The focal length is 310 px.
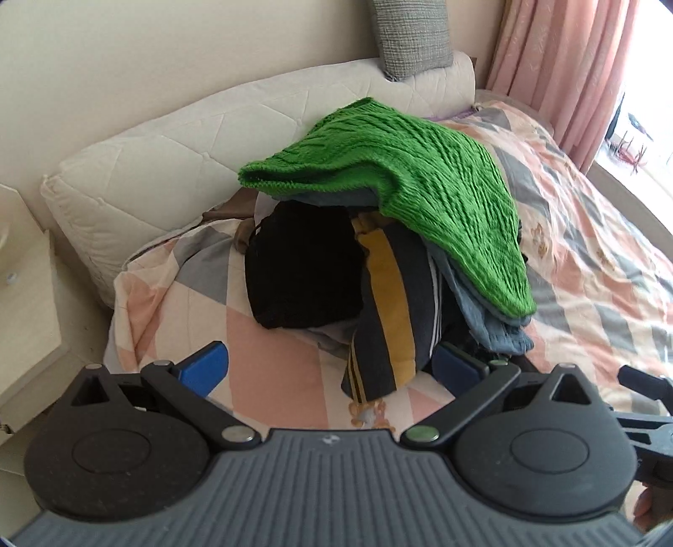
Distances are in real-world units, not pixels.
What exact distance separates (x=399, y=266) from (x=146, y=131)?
0.54 metres

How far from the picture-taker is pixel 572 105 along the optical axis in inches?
41.57

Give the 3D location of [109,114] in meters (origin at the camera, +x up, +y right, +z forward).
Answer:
(0.335, -0.481, 0.493)

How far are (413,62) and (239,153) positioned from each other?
2.047 ft

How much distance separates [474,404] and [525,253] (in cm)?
66.0

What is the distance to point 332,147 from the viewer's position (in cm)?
29.3

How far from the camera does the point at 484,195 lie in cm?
36.9

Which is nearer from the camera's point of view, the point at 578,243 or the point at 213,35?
the point at 213,35

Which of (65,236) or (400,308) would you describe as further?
(65,236)

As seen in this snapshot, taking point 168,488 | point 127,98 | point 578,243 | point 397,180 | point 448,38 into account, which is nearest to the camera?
point 168,488

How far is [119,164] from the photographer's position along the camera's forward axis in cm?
45.8

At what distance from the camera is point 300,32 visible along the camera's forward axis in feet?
2.20

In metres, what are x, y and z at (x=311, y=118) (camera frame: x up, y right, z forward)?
(0.344, -0.047, 0.665)

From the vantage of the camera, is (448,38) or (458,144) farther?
(448,38)

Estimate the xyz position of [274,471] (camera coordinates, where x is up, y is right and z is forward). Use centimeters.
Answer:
(-3.8, -1.1, 5.0)

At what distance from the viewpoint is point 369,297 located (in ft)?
0.96

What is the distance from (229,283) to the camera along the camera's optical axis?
438 millimetres

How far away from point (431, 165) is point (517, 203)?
45.4cm

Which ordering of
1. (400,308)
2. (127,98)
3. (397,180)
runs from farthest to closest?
(127,98), (400,308), (397,180)

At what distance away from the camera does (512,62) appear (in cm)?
123.4

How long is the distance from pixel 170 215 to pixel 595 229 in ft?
3.87

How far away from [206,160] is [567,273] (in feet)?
2.86

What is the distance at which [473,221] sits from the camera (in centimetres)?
31.2
